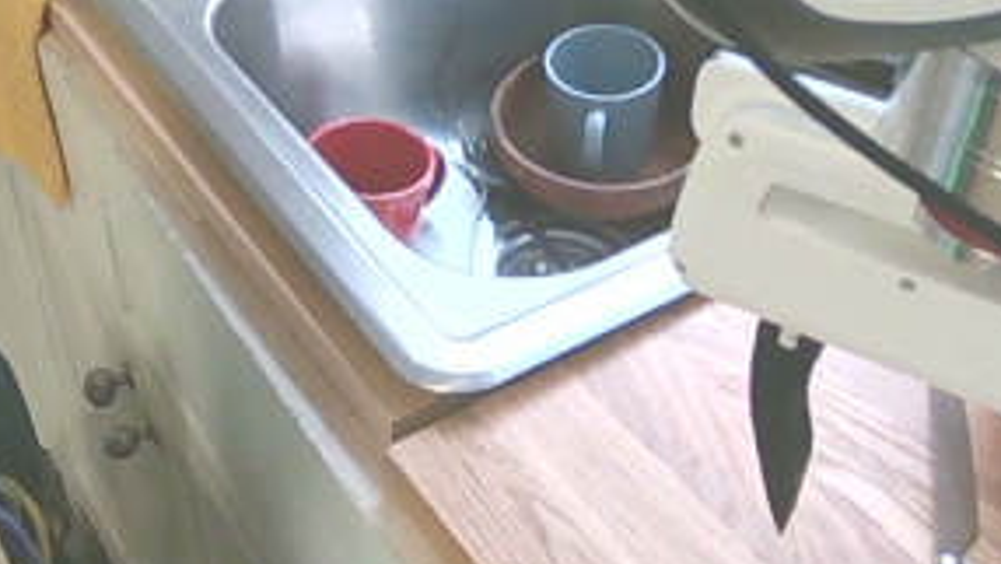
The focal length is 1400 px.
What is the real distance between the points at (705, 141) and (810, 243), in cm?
4.4
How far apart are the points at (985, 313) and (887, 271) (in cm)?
3.0
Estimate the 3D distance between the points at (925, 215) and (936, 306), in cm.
3.4
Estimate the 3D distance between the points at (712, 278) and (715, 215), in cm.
2.4
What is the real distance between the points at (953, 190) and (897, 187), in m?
0.035
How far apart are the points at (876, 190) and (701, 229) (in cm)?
6.1
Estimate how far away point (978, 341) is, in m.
0.410
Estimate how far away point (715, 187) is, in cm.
43.4
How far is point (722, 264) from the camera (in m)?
0.447
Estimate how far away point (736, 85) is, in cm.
43.0
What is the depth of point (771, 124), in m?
0.414
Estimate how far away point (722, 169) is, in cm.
43.0
